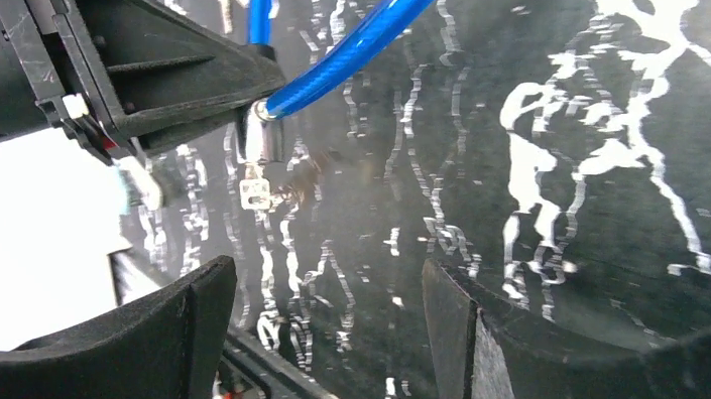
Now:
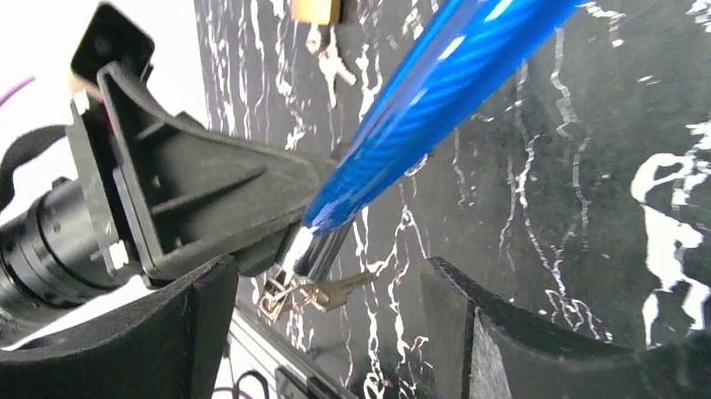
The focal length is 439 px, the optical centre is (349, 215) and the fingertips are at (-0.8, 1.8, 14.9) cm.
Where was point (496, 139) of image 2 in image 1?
[386, 68]
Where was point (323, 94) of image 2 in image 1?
[216, 19]
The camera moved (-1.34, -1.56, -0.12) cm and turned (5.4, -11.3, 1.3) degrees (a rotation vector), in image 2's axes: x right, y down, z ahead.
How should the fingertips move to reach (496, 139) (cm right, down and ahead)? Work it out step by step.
Match in image 1: (386, 68)
Lens distortion: small
Corrected for the turn = (386, 68) rotated by (-5.4, 11.3, -1.3) degrees = (471, 107)
Disparity in y = 107 - 139 = -32 px
Pixels from centre = 107 - 215 = -108 px
Depth = (focal length * move down - pixels from centre * move ahead) / disparity = (439 * (-1.56) - (-108) * (-0.12)) / (-32) = (-684.84 - 12.96) / (-32) = -697.8 / (-32) = 21.8 cm
Right of the camera = (x - centre x) * depth / focal length = (496 - 349) * 21.8 / 439 = 7.3 cm
Down from the camera = (y - centre y) * depth / focal length = (139 - 215) * 21.8 / 439 = -3.8 cm
Offset = (right, down, depth) - fingertips = (7.3, -3.8, 21.8) - (-0.8, 1.8, 14.9) = (8.1, -5.6, 6.9) cm
Between the fingers? no
